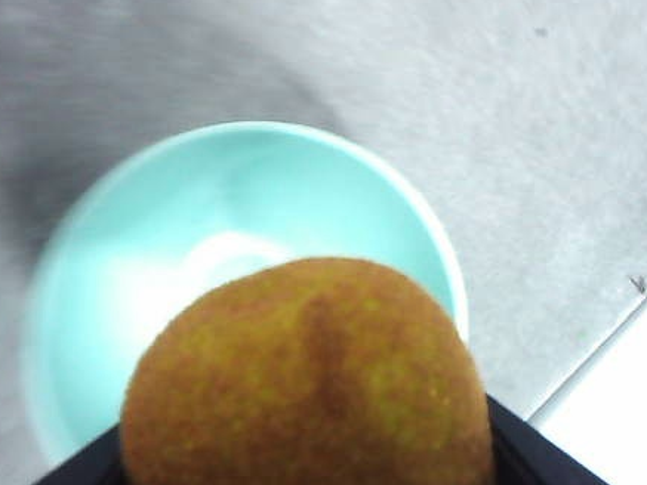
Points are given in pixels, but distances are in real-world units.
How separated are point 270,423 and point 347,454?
10 millimetres

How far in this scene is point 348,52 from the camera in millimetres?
247

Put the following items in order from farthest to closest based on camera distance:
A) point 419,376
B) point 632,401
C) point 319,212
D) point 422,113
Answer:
point 632,401 > point 422,113 > point 319,212 > point 419,376

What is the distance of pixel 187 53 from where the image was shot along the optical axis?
0.775 feet

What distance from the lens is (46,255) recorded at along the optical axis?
230mm

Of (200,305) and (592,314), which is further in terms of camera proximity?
(592,314)

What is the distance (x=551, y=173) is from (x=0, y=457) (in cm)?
22.4

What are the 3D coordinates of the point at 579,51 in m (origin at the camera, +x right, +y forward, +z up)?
(0.099, 0.263, 0.074)

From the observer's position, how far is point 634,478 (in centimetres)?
27.5

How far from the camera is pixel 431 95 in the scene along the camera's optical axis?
0.253m

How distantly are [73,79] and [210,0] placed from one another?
55 mm

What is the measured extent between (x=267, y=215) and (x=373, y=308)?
0.145 metres

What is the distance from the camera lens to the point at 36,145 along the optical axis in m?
0.228

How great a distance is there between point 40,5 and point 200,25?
53 mm

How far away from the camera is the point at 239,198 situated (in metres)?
0.226

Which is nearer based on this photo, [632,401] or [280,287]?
[280,287]

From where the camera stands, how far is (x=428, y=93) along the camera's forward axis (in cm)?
25.2

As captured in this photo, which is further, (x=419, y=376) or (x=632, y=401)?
(x=632, y=401)

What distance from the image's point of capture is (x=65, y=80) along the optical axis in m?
0.229

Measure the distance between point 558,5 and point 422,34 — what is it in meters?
0.056

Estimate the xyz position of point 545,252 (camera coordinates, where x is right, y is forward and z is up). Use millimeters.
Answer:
(86, 262, -4)

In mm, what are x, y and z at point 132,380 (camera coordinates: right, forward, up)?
(-27, 94, -19)

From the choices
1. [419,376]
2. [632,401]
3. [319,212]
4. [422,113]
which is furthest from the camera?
[632,401]
